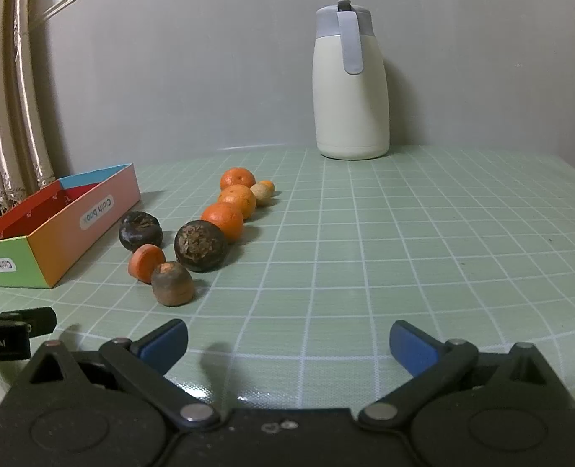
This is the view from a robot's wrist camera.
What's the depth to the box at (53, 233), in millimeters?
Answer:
Approximately 257 millimeters.
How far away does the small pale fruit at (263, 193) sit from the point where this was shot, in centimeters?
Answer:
35.8 centimeters.
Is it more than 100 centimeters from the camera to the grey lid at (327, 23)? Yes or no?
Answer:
No.
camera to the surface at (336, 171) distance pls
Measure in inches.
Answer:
18.5 inches, roughly.
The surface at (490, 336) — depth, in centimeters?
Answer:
Approximately 14.9 centimeters.
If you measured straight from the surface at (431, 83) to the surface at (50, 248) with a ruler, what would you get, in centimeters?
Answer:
Just about 69.3 centimeters.
